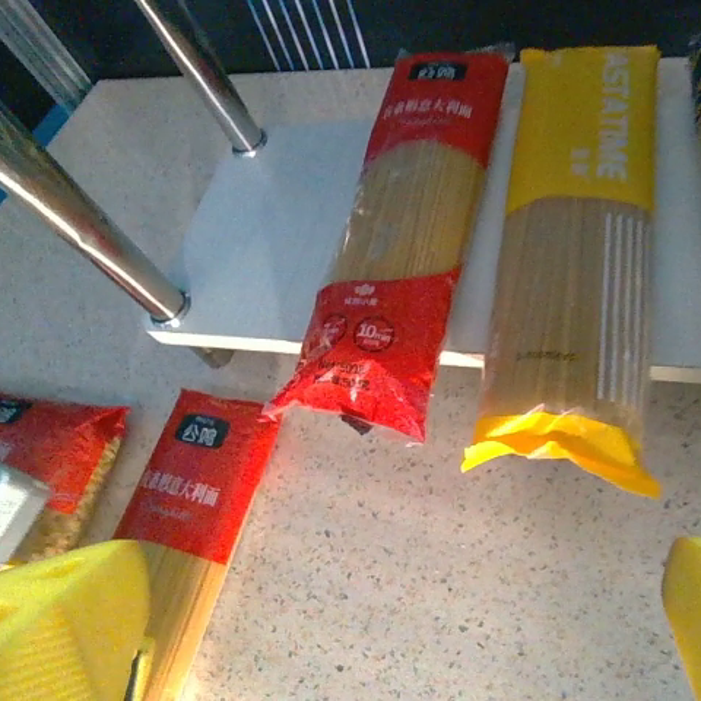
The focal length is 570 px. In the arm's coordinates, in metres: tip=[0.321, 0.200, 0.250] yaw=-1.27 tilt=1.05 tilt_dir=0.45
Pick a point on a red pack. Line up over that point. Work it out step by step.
Red pack: pixel (192, 500)
Spot straight below the gripper: (521, 670)
Error right in the image: about -0.188 m
Error up in the image: about 0.095 m
Image right, in the arm's axes = (cos(yaw), sin(yaw)) = (cos(-1.27), sin(-1.27)) = (0.296, -0.955)
Image up, in the arm's axes = (-sin(yaw), cos(yaw)) = (0.955, 0.296)
Move = error right * image right + error up * image up = -0.188 * (0.296, -0.955) + 0.095 * (0.955, 0.296) = (0.035, 0.208) m
Target = tip + move = (0.321, 0.200) + (0.035, 0.208) = (0.356, 0.408) m
Distance to move = sqrt(0.035^2 + 0.208^2) = 0.211 m
Lined up already (within 0.02 m)? 0.211 >= 0.02, so no
